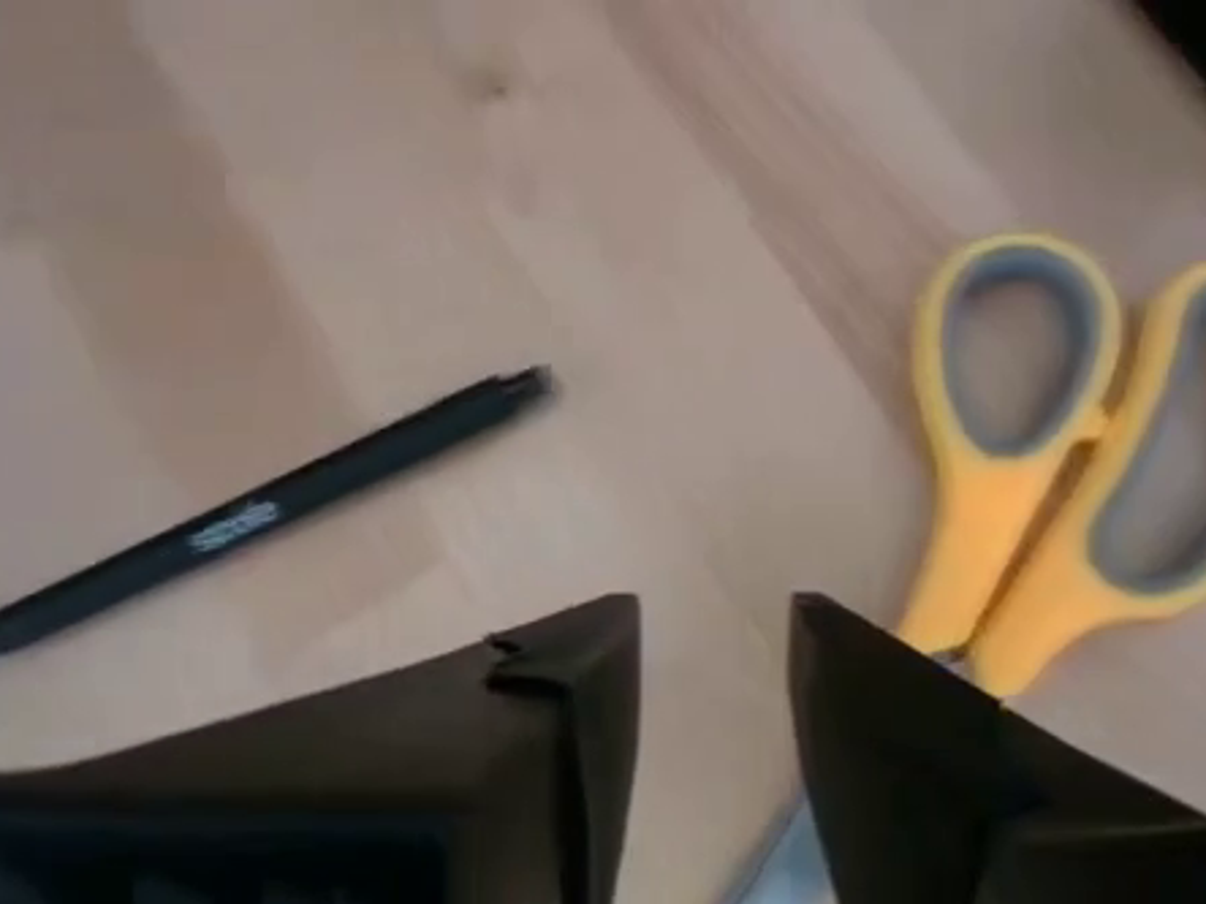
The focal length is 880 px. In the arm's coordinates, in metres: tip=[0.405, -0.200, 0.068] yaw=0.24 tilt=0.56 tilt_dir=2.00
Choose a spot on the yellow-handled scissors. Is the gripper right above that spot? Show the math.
Yellow-handled scissors: at (1093, 462)
Going straight down, the gripper lands at: (716, 661)
Gap right in the image ≈ 0.073 m
Gap up in the image ≈ 0.038 m
Image right, in the arm's axes = (cos(yaw), sin(yaw)) = (cos(0.24), sin(0.24)) = (0.971, 0.238)
Image up, in the arm's axes = (-sin(yaw), cos(yaw)) = (-0.238, 0.971)
Move = gap right * image right + gap up * image up = 0.073 * (0.971, 0.238) + 0.038 * (-0.238, 0.971) = (0.062, 0.054) m
Goal = tip + move = (0.405, -0.200) + (0.062, 0.054) = (0.467, -0.146) m
Distance to move = sqrt(0.062^2 + 0.054^2) = 0.082 m
Lined up (within 0.02 m)? 0.082 >= 0.02, so no
